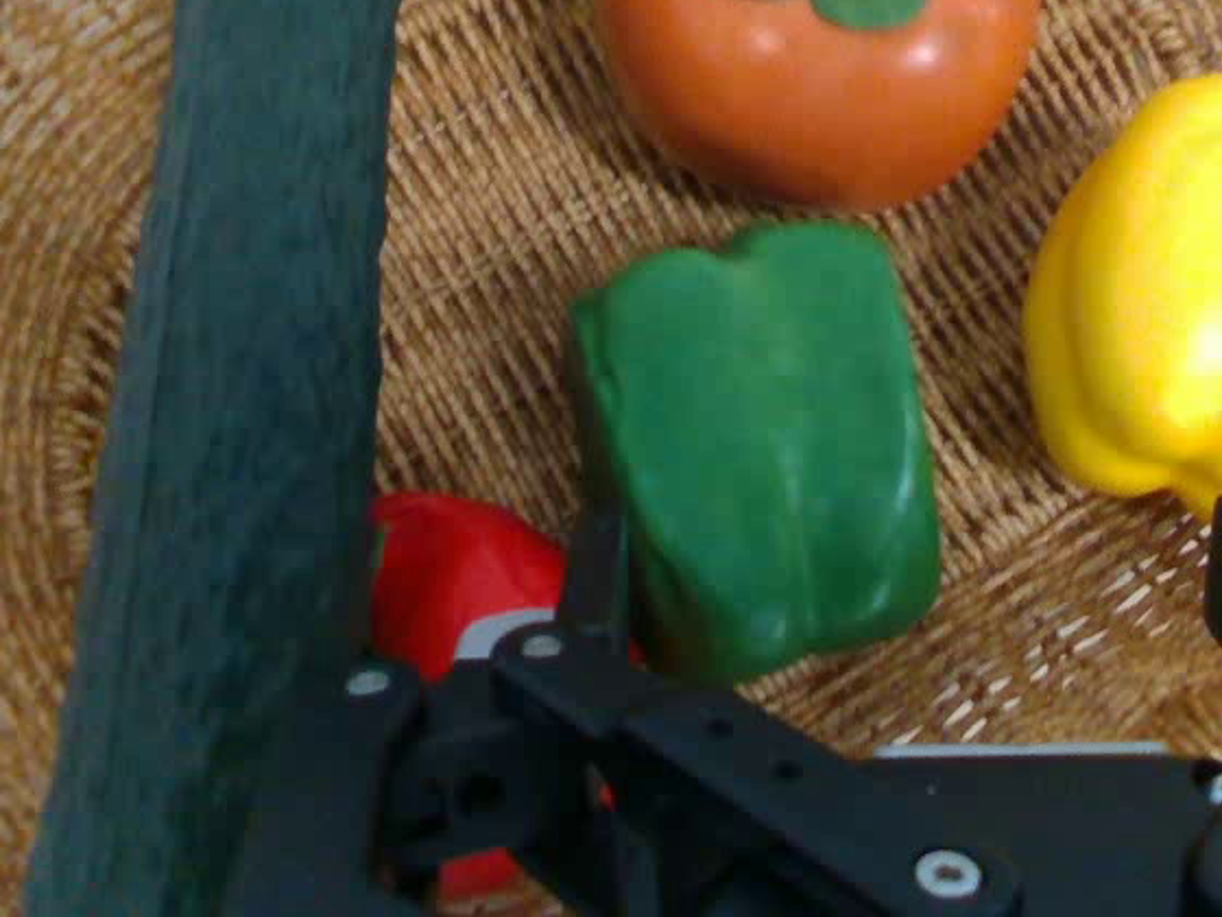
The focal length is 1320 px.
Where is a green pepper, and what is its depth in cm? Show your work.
Position in the image: (758, 442)
Edges: (717, 250), (798, 663)
Span in pixels = sqrt((798 - 717)^2 + (663 - 250)^2) = 421 px
Real span: about 7.6 cm
Depth = focal length * real span / span in pixels = 1320 * 7.6 / 421 = 23.8 cm
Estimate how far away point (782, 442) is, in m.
0.232
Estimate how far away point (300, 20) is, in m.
0.214
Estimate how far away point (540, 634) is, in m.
0.139
